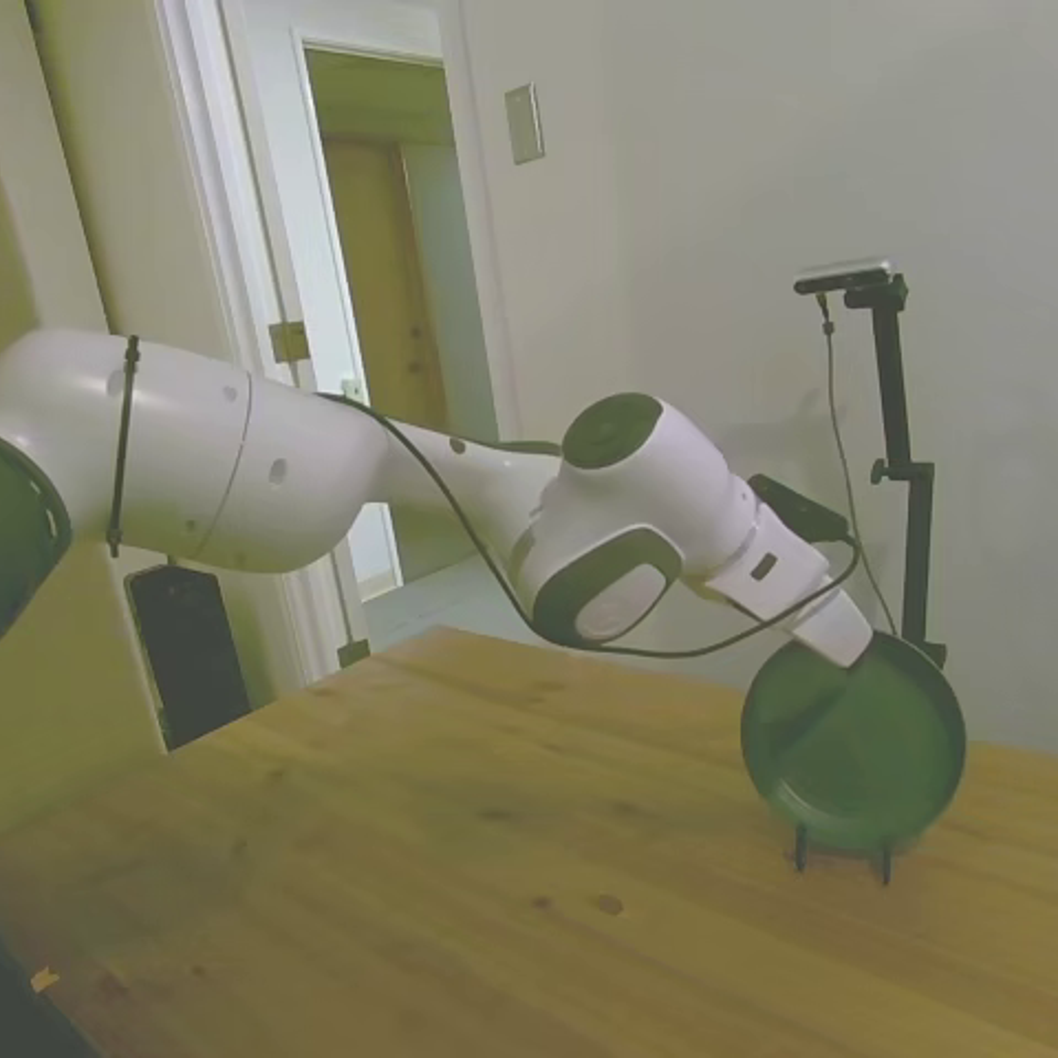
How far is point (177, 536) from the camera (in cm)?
43.9
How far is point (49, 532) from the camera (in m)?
0.38
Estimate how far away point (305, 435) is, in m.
0.46
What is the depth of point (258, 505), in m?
0.44
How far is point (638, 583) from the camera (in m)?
0.58
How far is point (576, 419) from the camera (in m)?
0.59
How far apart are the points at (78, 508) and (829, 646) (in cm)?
48.2
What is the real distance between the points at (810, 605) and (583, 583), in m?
0.17
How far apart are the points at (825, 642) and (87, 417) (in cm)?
48.2
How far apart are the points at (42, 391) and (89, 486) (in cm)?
4.6
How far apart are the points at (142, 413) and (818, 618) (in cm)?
44.7
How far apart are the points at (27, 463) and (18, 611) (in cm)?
6.3
